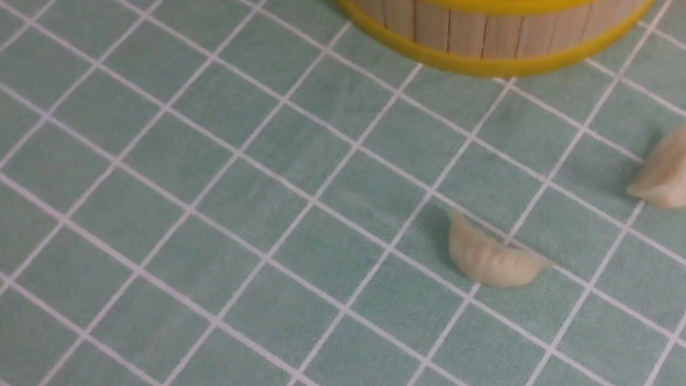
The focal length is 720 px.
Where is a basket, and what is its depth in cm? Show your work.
Position in the image: (503, 31)
Edges: (363, 30), (628, 30)
Span in pixels = 628 - 363 = 265 px
Real span: about 15.0 cm
Depth = focal length * real span / span in pixels = 720 * 15.0 / 265 = 40.8 cm
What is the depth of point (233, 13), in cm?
41.8
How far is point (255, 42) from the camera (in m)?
0.412
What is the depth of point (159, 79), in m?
0.402
